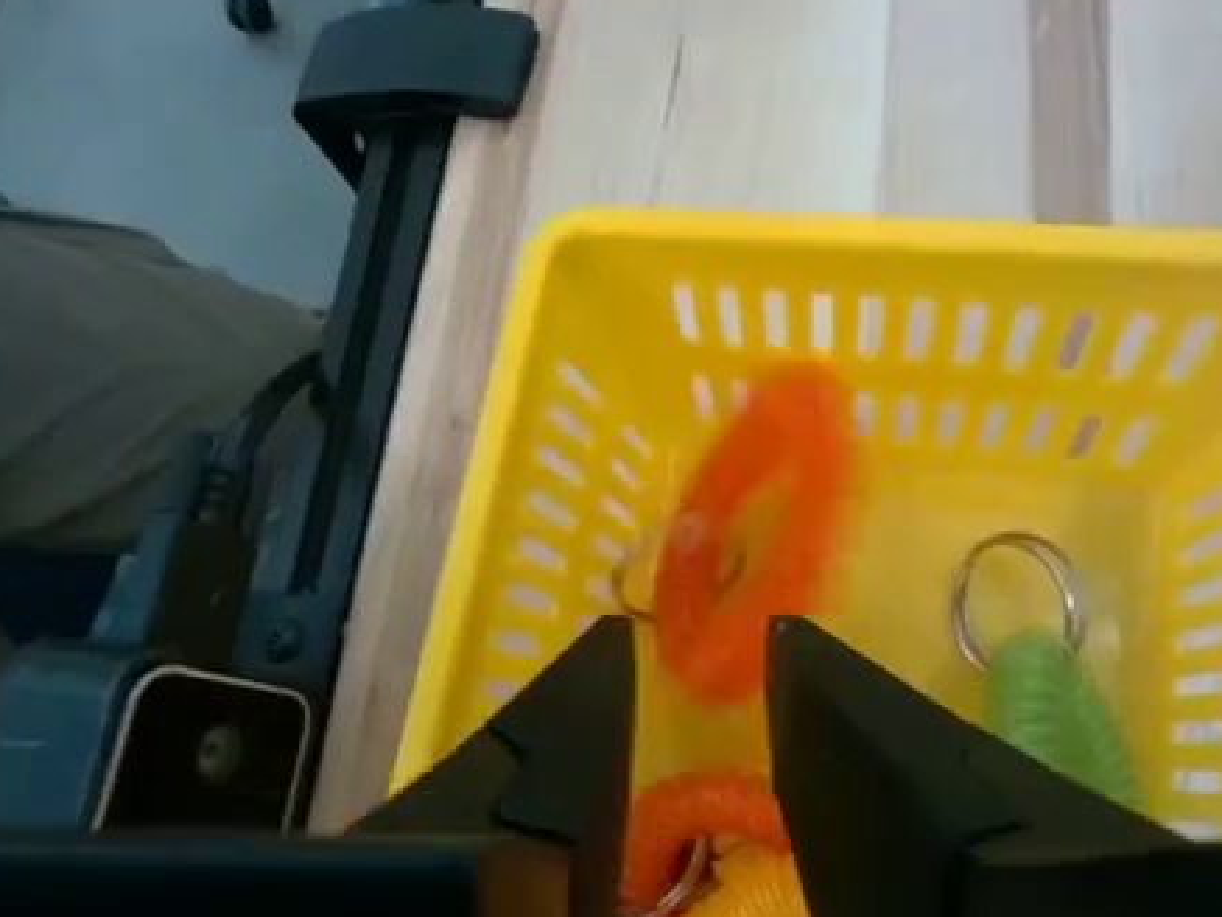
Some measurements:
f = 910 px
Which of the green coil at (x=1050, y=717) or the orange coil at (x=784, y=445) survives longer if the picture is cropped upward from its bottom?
The orange coil.
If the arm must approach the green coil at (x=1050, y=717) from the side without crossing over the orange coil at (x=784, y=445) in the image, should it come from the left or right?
Right.
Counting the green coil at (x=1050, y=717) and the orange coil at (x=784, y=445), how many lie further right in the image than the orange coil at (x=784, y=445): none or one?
One.
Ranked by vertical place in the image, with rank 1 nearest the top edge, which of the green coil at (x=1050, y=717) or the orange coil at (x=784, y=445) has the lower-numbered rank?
The orange coil.
